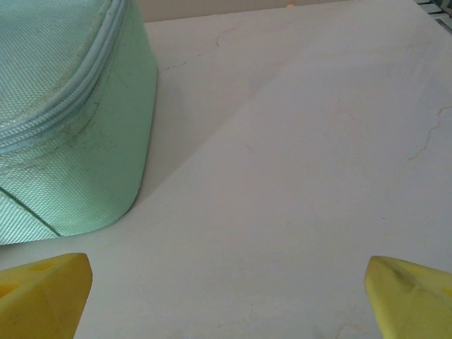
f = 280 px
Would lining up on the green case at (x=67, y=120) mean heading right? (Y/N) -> N.
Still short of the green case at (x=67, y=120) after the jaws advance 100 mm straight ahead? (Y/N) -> N.
